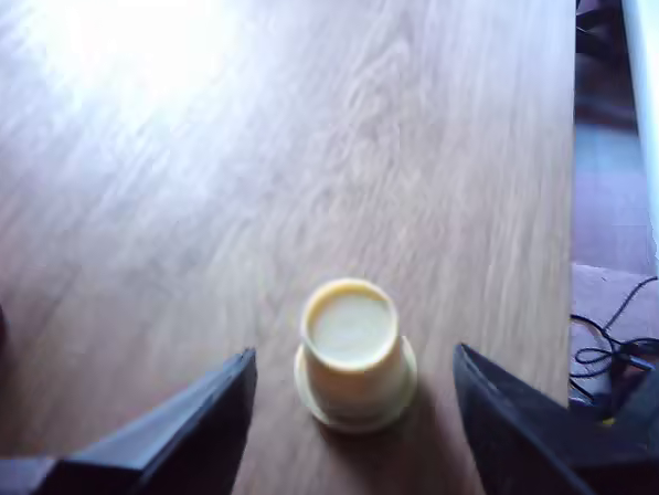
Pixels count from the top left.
The camera sees point (106, 465) at a depth of 67 millimeters.
From the camera's viewpoint, the closer of point (57, 265) and point (33, 34) is point (57, 265).
Comparing point (182, 51) with point (54, 285), the nearer to the camera is point (54, 285).
The depth of point (308, 469) is 141 millimeters.
The Euclidean distance from point (54, 285) to point (106, 465) measures 131 millimeters.
The Euclidean distance from point (57, 265) to point (33, 34) measures 172 millimeters.
